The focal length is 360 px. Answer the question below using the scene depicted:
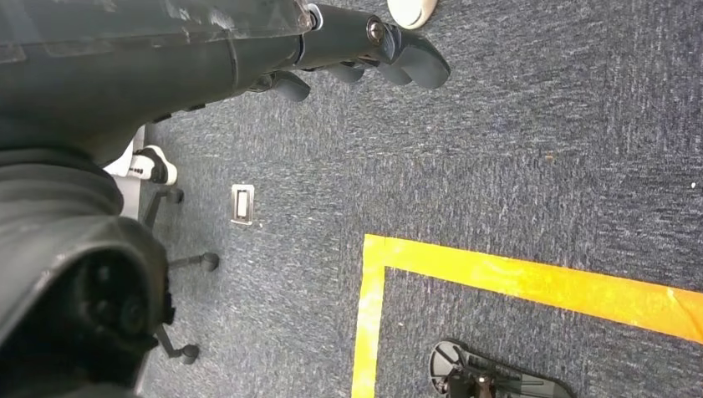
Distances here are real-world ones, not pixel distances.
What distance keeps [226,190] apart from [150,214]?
33.7 cm

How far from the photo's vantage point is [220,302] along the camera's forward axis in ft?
3.372

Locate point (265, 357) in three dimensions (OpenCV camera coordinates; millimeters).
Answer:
(-213, 392, 891)

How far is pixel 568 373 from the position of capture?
0.467 metres

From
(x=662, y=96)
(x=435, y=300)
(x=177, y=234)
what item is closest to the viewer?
(x=662, y=96)

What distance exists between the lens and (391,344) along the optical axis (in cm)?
64.6

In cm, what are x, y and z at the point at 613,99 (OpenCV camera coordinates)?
(32.5, -12.4, 44.1)

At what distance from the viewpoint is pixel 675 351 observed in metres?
0.403

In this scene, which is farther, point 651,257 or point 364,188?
point 364,188

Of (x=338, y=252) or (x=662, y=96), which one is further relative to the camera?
(x=338, y=252)

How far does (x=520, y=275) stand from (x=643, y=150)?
8.48 inches

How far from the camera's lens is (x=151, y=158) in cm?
122.2

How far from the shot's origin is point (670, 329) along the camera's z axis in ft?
1.330

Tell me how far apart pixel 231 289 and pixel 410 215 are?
614 millimetres

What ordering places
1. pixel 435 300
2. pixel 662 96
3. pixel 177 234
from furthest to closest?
1. pixel 177 234
2. pixel 435 300
3. pixel 662 96

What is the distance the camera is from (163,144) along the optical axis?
4.226ft

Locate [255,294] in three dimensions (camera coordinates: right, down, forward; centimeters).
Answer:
(-24.6, 24.5, 92.3)

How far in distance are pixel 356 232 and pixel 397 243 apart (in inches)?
3.81

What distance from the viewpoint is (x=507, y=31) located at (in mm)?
521

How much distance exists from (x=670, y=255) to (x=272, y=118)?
2.566ft

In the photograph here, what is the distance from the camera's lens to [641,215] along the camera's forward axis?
42.2 cm

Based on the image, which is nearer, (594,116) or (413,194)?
(594,116)

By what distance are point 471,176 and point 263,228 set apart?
0.546 metres
